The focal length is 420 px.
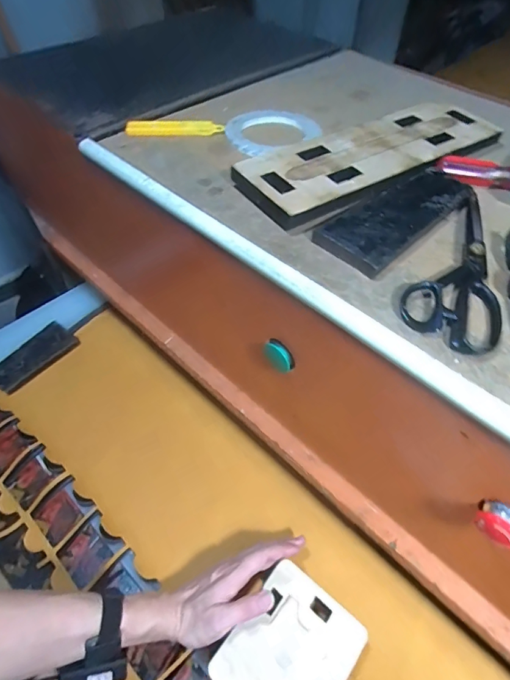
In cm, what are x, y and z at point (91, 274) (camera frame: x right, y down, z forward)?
(-29.9, -11.9, 77.6)

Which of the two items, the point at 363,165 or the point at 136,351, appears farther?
the point at 136,351

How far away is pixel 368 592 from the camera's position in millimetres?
554

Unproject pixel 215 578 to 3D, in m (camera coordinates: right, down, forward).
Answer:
(-0.046, 0.276, 0.491)

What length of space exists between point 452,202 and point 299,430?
0.32 m

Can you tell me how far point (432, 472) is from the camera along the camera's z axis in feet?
1.43

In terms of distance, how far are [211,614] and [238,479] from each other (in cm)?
21.8

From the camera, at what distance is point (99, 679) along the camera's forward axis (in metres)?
0.46

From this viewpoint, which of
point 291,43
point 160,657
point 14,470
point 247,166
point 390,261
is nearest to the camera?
point 390,261

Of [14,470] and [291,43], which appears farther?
[291,43]

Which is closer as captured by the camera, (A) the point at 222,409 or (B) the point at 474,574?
(B) the point at 474,574

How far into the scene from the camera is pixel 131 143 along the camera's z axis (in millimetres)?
559

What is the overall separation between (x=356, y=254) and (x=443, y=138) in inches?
10.56

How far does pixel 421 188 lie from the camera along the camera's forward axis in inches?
18.88

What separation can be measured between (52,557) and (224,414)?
31.5cm

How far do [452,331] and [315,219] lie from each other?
0.19 metres

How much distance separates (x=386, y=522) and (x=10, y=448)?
0.59m

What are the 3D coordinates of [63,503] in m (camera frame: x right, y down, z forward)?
(-0.289, 0.246, 0.640)

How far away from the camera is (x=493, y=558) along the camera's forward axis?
410mm

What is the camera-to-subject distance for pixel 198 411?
72.5 centimetres

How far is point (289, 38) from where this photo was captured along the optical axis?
1.31 metres

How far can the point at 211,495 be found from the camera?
2.141 ft

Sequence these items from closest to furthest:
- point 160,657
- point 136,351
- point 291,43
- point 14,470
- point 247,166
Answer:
point 247,166
point 160,657
point 14,470
point 136,351
point 291,43
